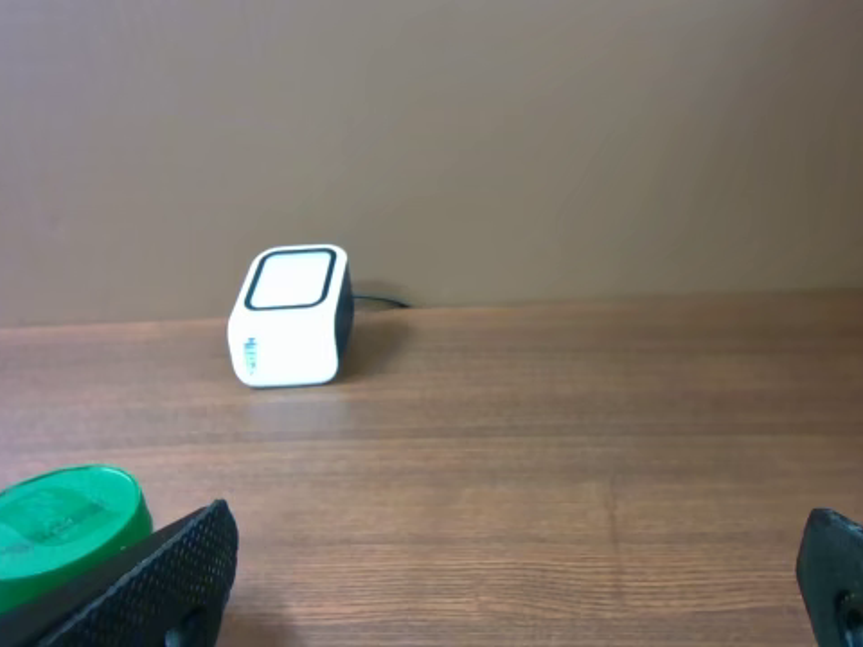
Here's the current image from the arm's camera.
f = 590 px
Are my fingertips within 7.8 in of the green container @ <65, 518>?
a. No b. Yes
a. No
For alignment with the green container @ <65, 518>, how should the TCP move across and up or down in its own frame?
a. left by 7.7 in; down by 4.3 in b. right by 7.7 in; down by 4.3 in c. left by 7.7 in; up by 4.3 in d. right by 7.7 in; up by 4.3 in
a. left by 7.7 in; down by 4.3 in
